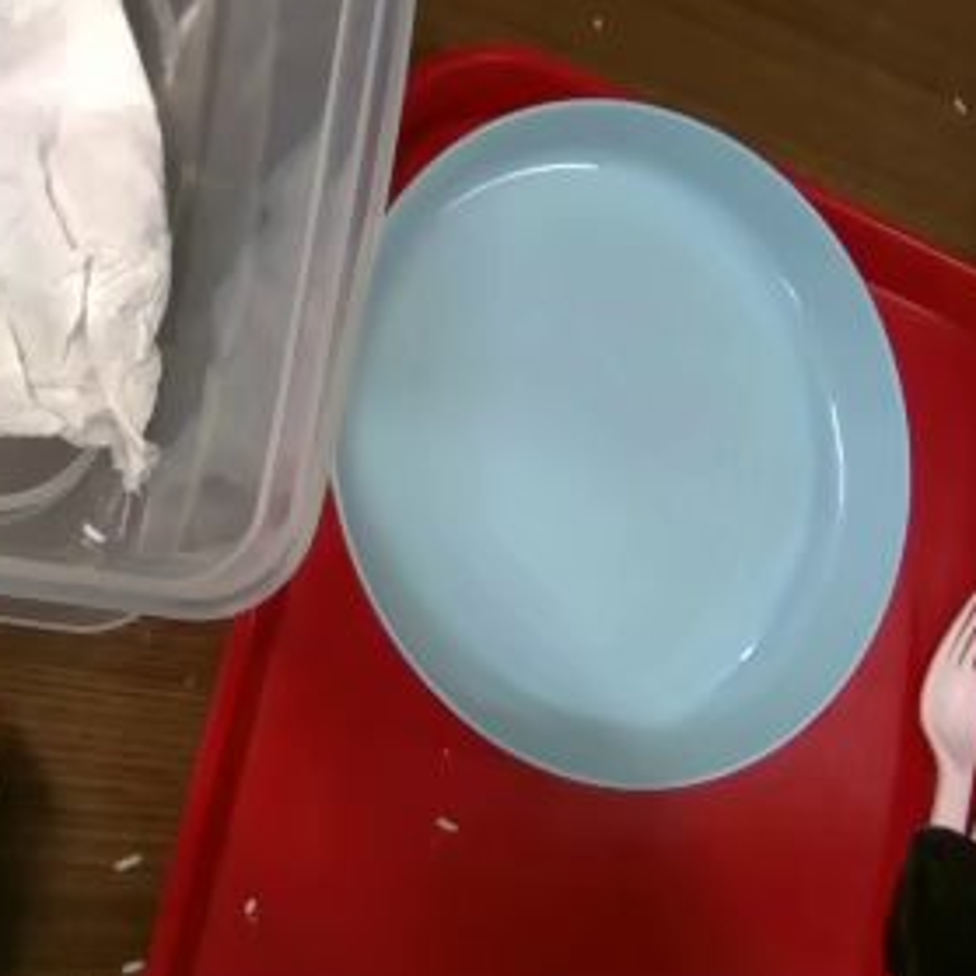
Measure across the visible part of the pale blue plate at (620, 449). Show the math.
Actual size ≈ 18.4 cm
Edges: (566, 773), (695, 125)
Size in the image = √((695 - 566)² + (773 - 125)²) = 661 px
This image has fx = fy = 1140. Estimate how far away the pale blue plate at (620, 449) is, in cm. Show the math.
Depth = focal length × actual size / size in the image = 1140 × 18.4 / 661 = 31.7 cm
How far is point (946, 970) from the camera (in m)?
0.086
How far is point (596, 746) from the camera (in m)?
0.303
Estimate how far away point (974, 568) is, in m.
0.367
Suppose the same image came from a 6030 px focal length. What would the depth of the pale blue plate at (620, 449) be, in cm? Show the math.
Depth = focal length × actual size / size in the image = 6030 × 18.4 / 661 = 167.9 cm
